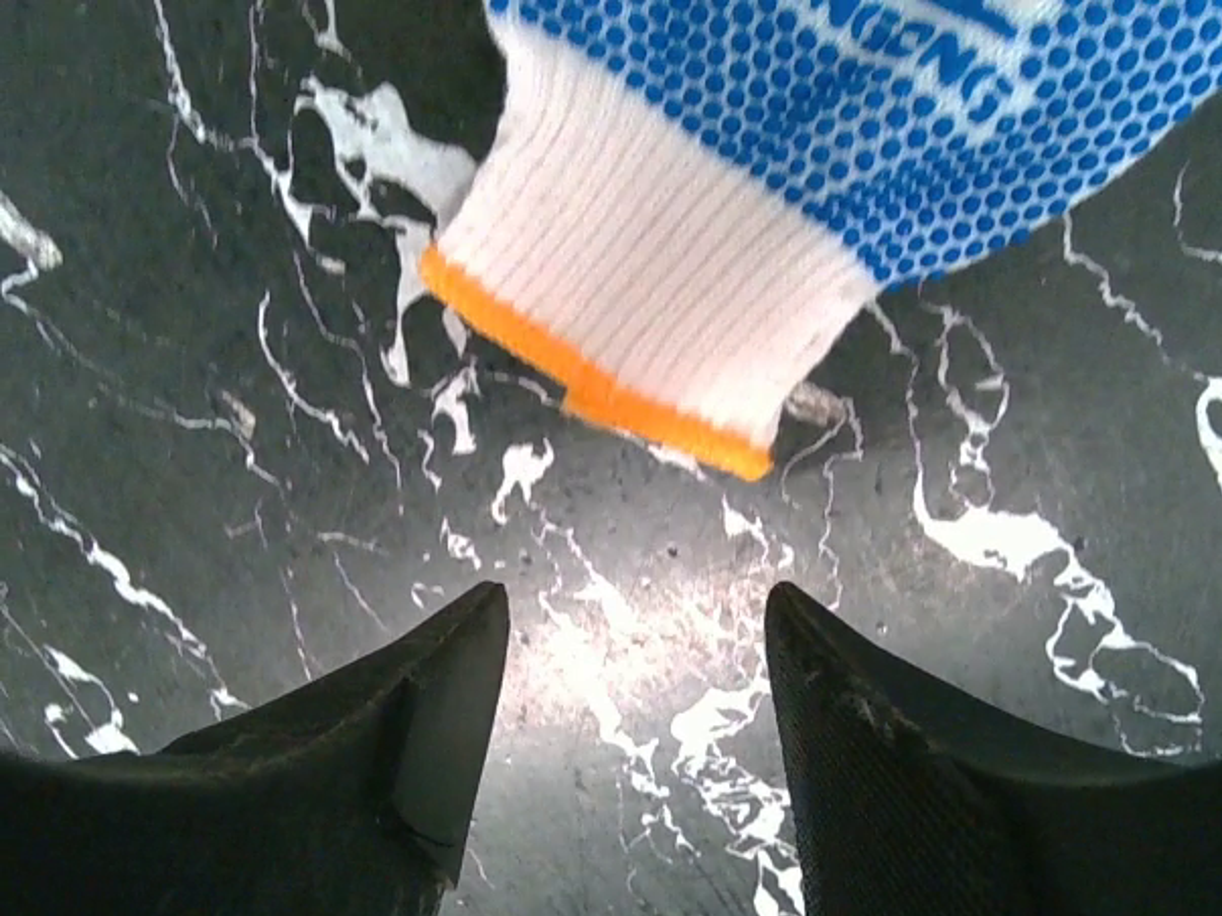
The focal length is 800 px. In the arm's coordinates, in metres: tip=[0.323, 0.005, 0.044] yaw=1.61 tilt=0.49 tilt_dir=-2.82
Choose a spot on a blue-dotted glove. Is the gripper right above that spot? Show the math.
Blue-dotted glove: pixel (912, 122)
Spot straight below the gripper: (658, 530)
Error right in the picture ≈ 0.041 m
Error up in the picture ≈ 0.082 m
Picture right, in the arm's axes = (cos(yaw), sin(yaw)) = (cos(1.61), sin(1.61)) = (-0.039, 0.999)
Picture up, in the arm's axes = (-sin(yaw), cos(yaw)) = (-0.999, -0.039)
Move = error right × picture right + error up × picture up = 0.041 × (-0.039, 0.999) + 0.082 × (-0.999, -0.039) = (-0.084, 0.038) m
Target = tip + move = (0.323, 0.005) + (-0.084, 0.038) = (0.239, 0.043) m
Distance to move = √((-0.084)² + 0.038²) = 0.092 m
Lined up (within 0.02 m)? 0.092 ≥ 0.02, so no
